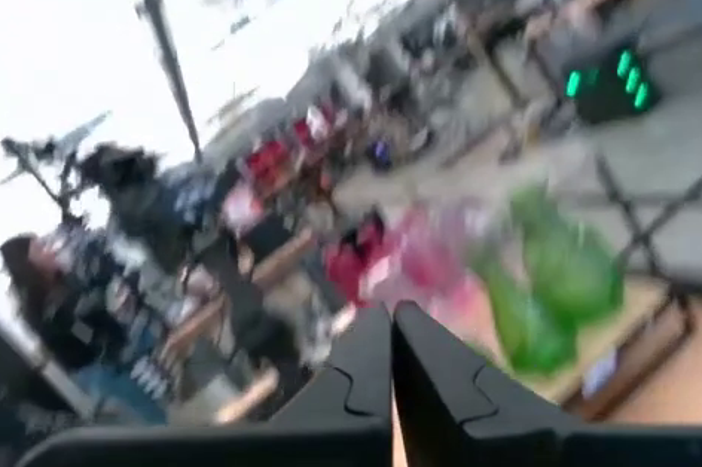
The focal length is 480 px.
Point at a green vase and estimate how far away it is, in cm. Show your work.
Location: (573, 271)
Endpoints: (532, 187), (594, 319)
Apparent span = sqrt((594 - 532)^2 + (319 - 187)^2) = 146 px
Actual span: about 12.8 cm
Depth = focal length * actual span / apparent span = 480 * 12.8 / 146 = 42.1 cm
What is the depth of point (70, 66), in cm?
372.3
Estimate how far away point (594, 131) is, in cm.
341.7
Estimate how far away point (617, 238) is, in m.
2.117
